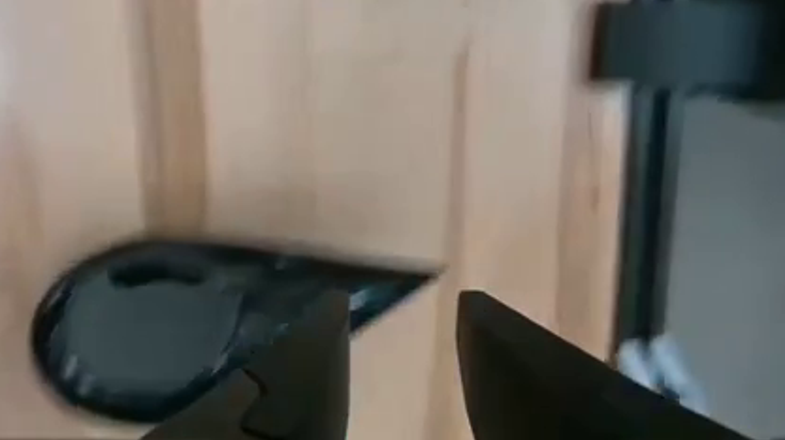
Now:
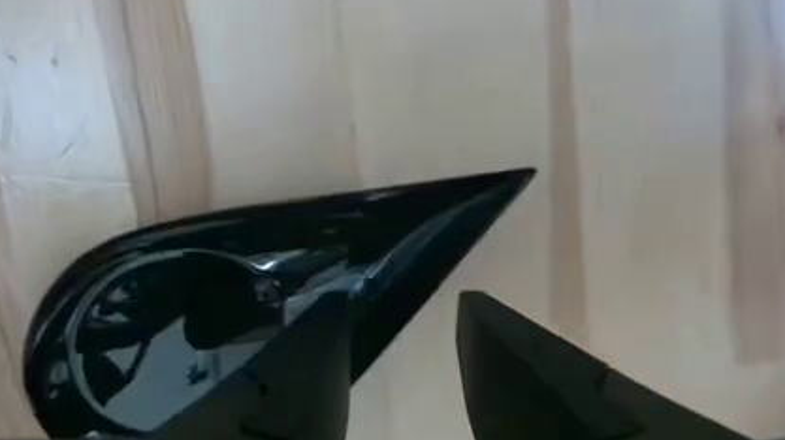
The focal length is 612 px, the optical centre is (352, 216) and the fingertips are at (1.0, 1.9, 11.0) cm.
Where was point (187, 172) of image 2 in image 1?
[189, 185]
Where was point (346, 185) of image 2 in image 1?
[304, 243]
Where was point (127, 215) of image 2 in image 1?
[138, 217]
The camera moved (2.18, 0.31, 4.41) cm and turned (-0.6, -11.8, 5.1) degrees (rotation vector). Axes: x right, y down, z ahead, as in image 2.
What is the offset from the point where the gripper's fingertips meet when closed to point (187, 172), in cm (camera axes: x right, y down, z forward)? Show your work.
Same point in image 1: (189, 185)
Lens distortion: small
Corrected for the turn = (189, 185) rotated by (0.6, 11.8, -5.1) degrees = (316, 188)
Parallax in x = 316 − 187 = 129 px
Pixels from centre = 316 − 352 = -36 px
Depth = (focal length × move right − pixels from centre × move ahead) / parallax = (612 × 2.18 − (-36) × 4.41) / 129 = (1334.16 − (-158.76)) / 129 = 1492.92 / 129 = 11.6 cm
Right of the camera = (x − centre x) × depth / focal length = (187 − 352) × 11.6 / 612 = -3.1 cm
Down from the camera = (y − centre y) × depth / focal length = (172 − 216) × 11.6 / 612 = -0.8 cm
Offset = (right, down, depth) − fingertips = (-3.1, -0.8, 11.6) − (1.0, 1.9, 11.0) = (-4.1, -2.7, 0.6) cm
Between the fingers? no
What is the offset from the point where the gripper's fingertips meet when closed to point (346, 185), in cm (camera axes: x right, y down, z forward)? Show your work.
Same point in image 1: (304, 243)
Lens distortion: small
Corrected for the turn = (304, 243) rotated by (0.6, 11.8, -5.1) degrees = (433, 235)
Parallax in x = 433 − 346 = 87 px
Pixels from centre = 433 − 352 = 81 px
Depth = (focal length × move right − pixels from centre × move ahead) / parallax = (612 × 2.18 − 81 × 4.41) / 87 = (1334.16 − 357.21) / 87 = 976.95 / 87 = 11.2 cm
Right of the camera = (x − centre x) × depth / focal length = (346 − 352) × 11.2 / 612 = -0.1 cm
Down from the camera = (y − centre y) × depth / focal length = (185 − 216) × 11.2 / 612 = -0.6 cm
Offset = (right, down, depth) − fingertips = (-0.1, -0.6, 11.2) − (1.0, 1.9, 11.0) = (-1.1, -2.5, 0.2) cm
Between the fingers? no
